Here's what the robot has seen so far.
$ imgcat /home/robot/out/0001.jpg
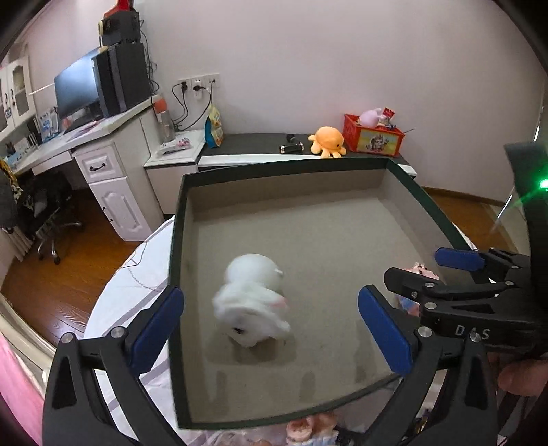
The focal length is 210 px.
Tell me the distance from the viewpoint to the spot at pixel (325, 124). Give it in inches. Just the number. 45.4
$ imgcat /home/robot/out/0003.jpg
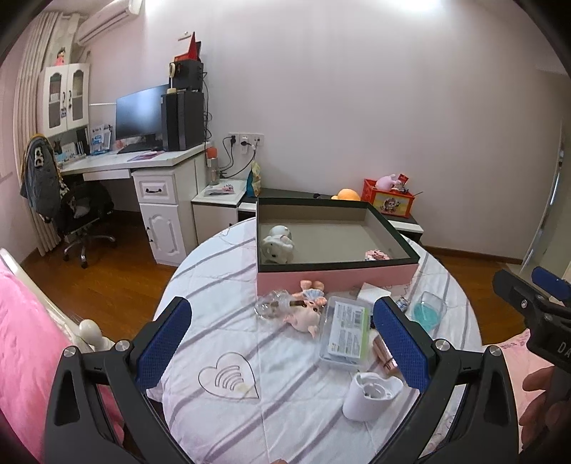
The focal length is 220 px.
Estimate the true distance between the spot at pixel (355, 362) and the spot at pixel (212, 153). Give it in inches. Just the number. 57.0
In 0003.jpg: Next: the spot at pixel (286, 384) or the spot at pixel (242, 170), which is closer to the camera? spot at pixel (286, 384)
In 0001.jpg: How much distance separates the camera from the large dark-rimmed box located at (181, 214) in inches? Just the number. 7.4
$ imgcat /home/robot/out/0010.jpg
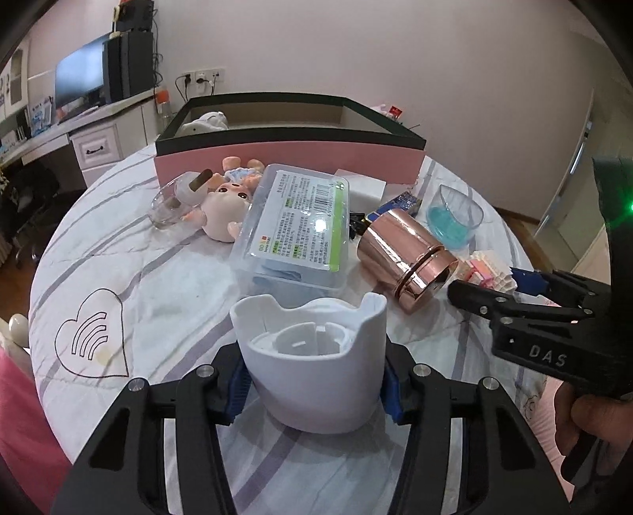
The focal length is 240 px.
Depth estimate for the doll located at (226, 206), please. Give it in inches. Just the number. 5.8
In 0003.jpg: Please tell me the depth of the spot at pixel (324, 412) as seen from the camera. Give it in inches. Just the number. 6.9
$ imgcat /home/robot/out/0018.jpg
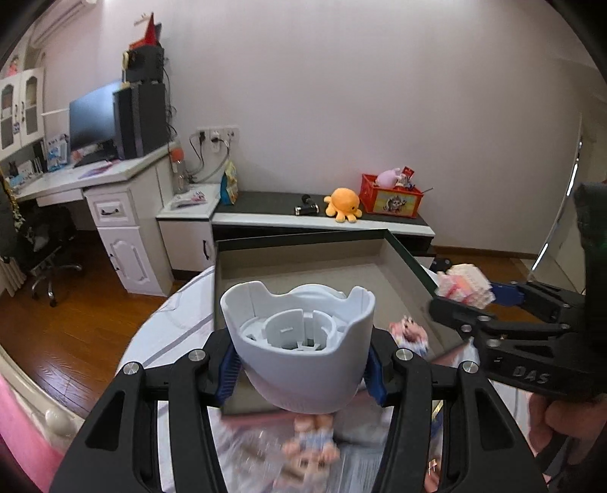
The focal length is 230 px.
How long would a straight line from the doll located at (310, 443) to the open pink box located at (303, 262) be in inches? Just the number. 10.3
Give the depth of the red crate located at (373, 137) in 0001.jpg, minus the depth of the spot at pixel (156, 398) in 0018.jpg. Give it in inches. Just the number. 36.5
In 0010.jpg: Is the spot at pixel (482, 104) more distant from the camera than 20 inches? Yes.
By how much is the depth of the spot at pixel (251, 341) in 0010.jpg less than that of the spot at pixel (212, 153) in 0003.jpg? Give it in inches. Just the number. 50.4
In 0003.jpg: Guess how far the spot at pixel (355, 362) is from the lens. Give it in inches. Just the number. 8.1
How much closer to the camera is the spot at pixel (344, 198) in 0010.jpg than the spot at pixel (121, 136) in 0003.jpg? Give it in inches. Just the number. 44.1
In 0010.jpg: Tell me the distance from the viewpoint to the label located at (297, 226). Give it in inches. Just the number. 5.1
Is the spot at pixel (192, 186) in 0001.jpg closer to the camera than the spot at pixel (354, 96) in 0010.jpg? Yes.
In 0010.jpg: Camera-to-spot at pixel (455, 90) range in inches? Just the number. 43.3
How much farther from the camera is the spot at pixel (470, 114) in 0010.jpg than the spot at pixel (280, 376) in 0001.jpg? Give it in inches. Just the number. 43.0
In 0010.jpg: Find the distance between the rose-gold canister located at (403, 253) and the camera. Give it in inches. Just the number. 5.2
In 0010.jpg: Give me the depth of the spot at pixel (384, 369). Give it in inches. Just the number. 3.2
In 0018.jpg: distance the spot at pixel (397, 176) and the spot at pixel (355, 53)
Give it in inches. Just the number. 29.0
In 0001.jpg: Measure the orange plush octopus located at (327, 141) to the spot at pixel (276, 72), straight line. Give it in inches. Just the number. 19.4
